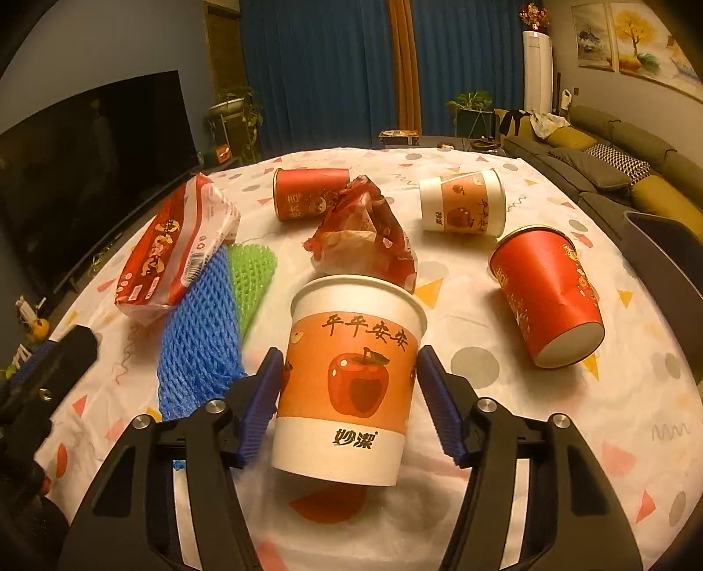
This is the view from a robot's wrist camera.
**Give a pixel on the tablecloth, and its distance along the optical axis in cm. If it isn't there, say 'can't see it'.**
(433, 450), 11.2 cm

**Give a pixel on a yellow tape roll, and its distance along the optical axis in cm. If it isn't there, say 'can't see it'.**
can't see it

